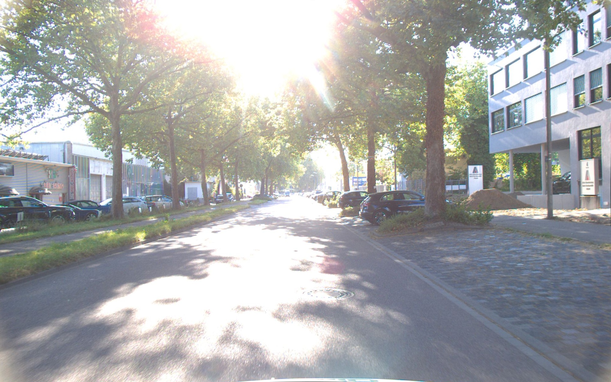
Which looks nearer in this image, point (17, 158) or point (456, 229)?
point (456, 229)

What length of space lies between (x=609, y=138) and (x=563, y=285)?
26.1m

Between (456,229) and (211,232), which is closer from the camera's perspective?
(456,229)

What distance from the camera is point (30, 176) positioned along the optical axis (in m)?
47.2

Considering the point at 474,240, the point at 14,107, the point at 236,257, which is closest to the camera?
the point at 236,257

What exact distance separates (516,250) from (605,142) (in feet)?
75.2

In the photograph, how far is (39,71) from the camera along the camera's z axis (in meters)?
27.8

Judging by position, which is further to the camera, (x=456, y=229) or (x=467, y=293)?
(x=456, y=229)

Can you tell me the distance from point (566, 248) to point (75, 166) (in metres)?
54.1

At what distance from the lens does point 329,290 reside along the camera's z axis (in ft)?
25.6

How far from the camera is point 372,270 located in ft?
32.0

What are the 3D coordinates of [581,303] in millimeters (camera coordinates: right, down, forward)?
(3438, 1399, 6528)

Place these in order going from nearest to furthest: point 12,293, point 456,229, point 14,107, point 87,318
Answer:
1. point 87,318
2. point 12,293
3. point 456,229
4. point 14,107

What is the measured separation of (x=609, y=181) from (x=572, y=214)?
12796 mm

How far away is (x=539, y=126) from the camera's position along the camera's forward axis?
38.0m

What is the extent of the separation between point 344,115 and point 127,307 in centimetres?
3225

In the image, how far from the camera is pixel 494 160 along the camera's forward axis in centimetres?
7488

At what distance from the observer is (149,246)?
15475 mm

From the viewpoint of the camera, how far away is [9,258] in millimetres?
11053

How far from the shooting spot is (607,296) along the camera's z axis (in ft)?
22.4

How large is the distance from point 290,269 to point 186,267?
6.99 feet

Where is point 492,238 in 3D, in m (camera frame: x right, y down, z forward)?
(4.93, 1.30, 13.96)

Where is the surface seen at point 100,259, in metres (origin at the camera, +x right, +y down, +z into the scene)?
(-5.22, 1.69, 12.76)
